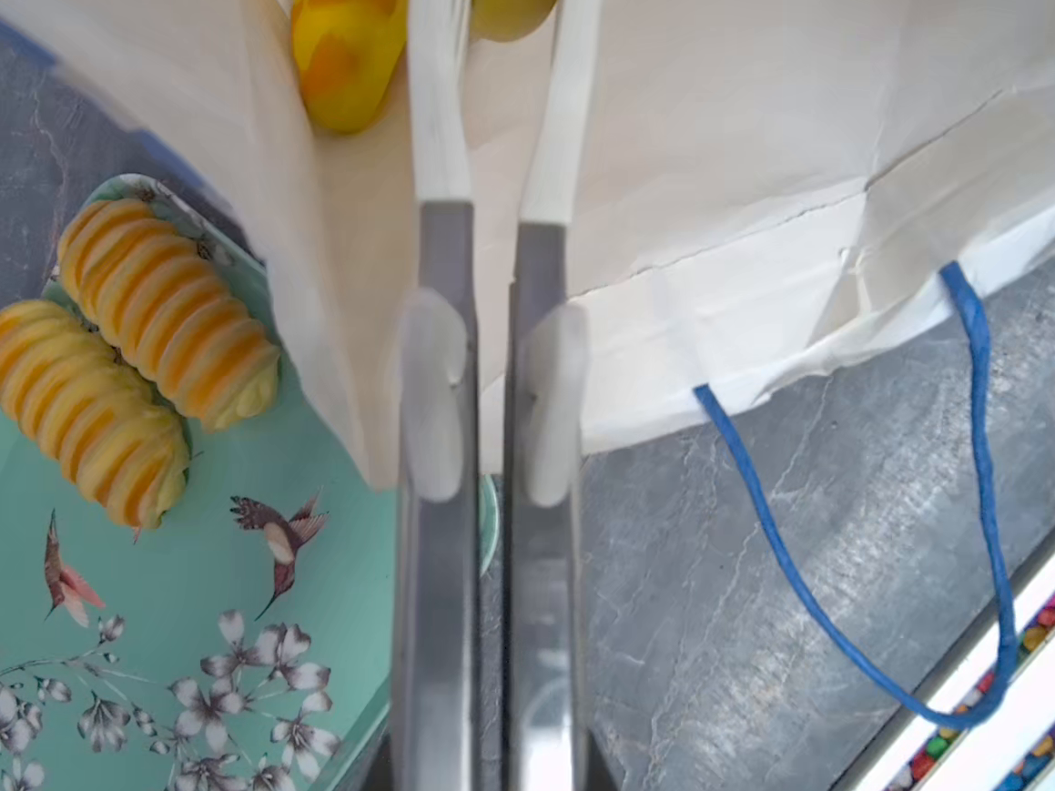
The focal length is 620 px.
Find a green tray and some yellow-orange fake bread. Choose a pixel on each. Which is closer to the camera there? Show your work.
Green tray: at (65, 747), depth ≈ 40.4 cm
Yellow-orange fake bread: at (156, 299), depth ≈ 32.1 cm
Comparison: 32.1 < 40.4
Answer: yellow-orange fake bread
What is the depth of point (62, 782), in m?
0.407
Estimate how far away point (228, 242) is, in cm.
33.5
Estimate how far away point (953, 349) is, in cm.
25.6
